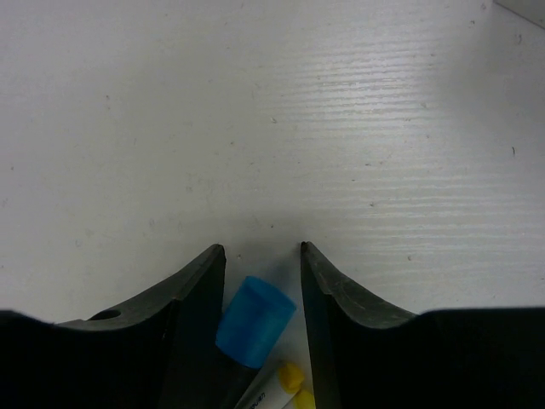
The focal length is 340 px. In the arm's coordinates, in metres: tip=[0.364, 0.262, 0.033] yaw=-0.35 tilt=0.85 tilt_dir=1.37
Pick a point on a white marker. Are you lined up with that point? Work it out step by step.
White marker: pixel (278, 388)
Spot straight below the gripper: (263, 249)
Gap right in the picture ≈ 0.007 m
Gap up in the picture ≈ -0.062 m
Picture right, in the arm's axes = (cos(yaw), sin(yaw)) = (cos(-0.35), sin(-0.35)) = (0.939, -0.343)
Picture up, in the arm's axes = (-sin(yaw), cos(yaw)) = (0.343, 0.939)
Move = gap right × picture right + gap up × picture up = 0.007 × (0.939, -0.343) + (-0.062) × (0.343, 0.939) = (-0.015, -0.061) m
New position = tip + move = (0.364, 0.262) + (-0.015, -0.061) = (0.349, 0.201) m
Distance to move = √((-0.015)² + (-0.061)²) = 0.063 m
Lined up (within 0.02 m)? 0.063 ≥ 0.02, so no
